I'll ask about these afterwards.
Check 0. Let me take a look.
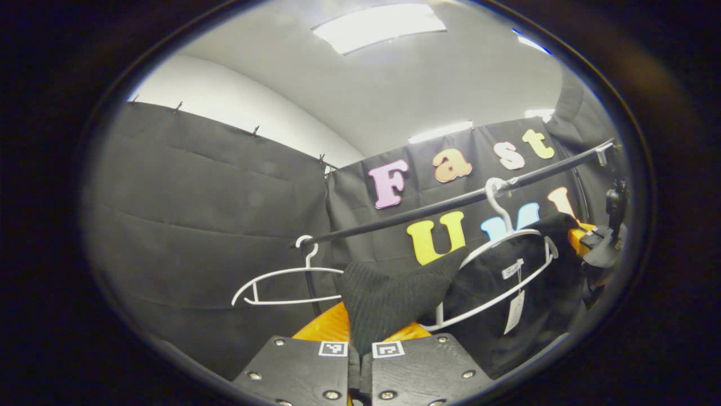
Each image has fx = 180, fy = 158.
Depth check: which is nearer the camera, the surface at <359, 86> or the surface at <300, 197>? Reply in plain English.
Looks like the surface at <300, 197>.

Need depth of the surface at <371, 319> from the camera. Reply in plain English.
8 cm from the camera.

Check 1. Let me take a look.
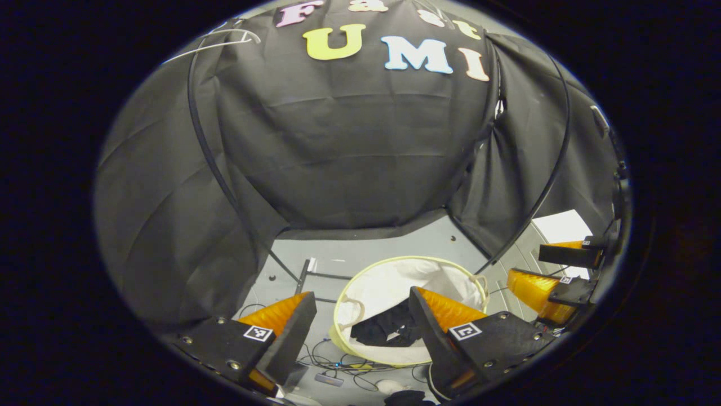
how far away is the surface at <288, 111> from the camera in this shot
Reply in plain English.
63 cm, roughly.

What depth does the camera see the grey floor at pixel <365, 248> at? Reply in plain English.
That's 99 cm.

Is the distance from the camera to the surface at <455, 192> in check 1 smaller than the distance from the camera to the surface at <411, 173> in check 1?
no

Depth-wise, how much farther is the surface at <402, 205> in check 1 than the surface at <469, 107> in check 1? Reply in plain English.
Looks like 36 cm.

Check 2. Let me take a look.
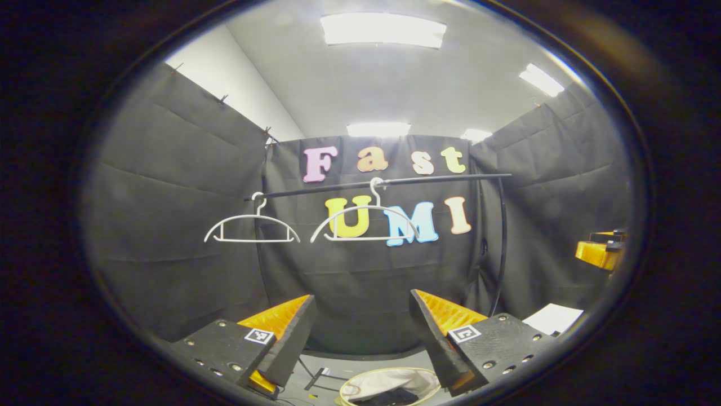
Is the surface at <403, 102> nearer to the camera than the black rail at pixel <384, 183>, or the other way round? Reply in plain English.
The black rail at pixel <384, 183> is in front.

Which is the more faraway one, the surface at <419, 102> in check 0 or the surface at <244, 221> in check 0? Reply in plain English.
The surface at <419, 102> in check 0 is deeper.

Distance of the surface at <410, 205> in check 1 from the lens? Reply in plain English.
99 cm.

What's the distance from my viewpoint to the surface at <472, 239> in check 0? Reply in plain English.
Roughly 78 cm from the viewpoint.

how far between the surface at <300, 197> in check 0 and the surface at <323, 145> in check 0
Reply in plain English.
About 132 cm, straight-line.

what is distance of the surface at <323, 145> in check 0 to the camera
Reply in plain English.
I'd estimate 222 cm.

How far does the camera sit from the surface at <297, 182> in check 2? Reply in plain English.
Somewhere near 138 cm.

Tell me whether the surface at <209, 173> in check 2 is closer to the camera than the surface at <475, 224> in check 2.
yes

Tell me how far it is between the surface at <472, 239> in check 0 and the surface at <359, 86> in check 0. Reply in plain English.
They're about 242 cm apart.

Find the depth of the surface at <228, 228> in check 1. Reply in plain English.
The depth is 70 cm.

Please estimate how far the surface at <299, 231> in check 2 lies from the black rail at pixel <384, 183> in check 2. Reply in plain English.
Around 87 cm, point to point.

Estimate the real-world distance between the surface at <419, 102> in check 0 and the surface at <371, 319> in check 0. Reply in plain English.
282 cm or so.

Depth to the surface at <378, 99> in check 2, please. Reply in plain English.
237 cm, roughly.

